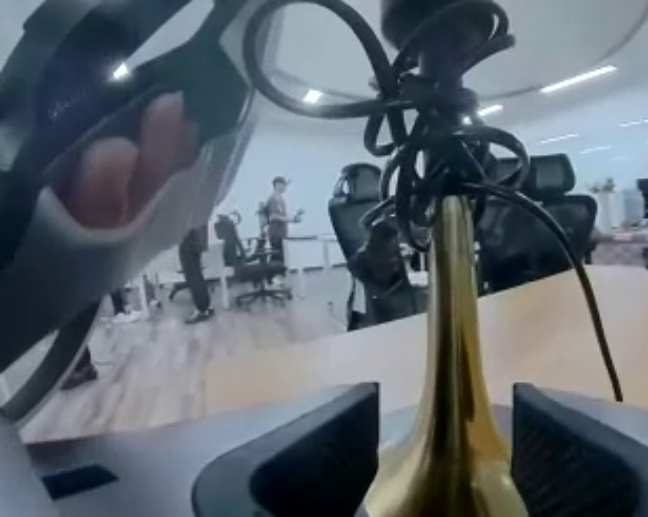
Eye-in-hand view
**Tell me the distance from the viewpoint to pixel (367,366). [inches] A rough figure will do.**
12

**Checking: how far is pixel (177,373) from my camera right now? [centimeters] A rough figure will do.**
228

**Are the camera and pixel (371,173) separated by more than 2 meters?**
No.

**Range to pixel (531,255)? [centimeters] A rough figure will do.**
112

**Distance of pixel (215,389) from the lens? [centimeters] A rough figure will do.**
30

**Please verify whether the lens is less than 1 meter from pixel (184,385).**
No.

